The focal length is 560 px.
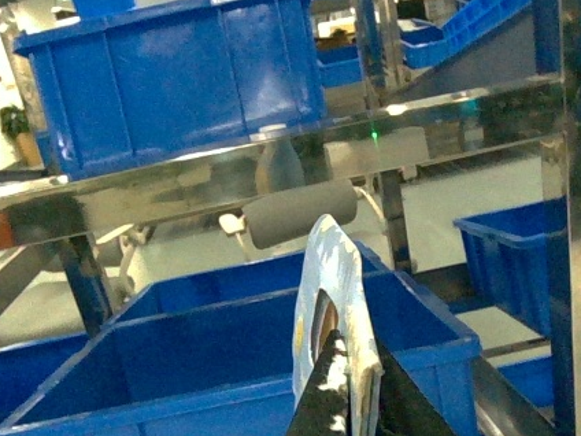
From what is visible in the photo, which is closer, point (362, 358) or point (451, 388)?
point (362, 358)

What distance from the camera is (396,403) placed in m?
0.075

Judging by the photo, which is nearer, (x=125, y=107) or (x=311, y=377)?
(x=311, y=377)

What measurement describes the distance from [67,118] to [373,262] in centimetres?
54.7

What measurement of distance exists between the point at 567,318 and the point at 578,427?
102 millimetres

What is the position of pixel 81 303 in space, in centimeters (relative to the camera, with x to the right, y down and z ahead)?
(-44.7, 18.4, 118.7)

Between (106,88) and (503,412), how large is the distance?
631mm

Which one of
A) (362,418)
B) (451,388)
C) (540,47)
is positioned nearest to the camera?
(362,418)

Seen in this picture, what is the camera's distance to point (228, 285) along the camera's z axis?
1172 millimetres

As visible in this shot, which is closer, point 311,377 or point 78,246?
point 311,377

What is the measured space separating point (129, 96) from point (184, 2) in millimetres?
124

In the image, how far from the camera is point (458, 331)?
540 mm

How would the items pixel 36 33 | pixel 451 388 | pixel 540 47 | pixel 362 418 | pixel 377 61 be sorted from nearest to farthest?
pixel 362 418 → pixel 540 47 → pixel 451 388 → pixel 36 33 → pixel 377 61

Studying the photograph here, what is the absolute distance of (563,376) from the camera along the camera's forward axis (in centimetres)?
45.6

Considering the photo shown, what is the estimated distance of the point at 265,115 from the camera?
652 mm

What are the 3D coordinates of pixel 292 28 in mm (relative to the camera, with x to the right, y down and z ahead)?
(4, -220, 640)

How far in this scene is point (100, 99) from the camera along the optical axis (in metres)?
0.644

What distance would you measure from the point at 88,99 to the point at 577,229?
0.528 m

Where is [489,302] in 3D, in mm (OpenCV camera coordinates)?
(404, 170, 1099)

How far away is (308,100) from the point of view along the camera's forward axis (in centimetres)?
65.6

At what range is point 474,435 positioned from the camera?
20.95 inches

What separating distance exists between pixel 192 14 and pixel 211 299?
0.692 m

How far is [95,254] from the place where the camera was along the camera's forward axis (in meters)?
1.141
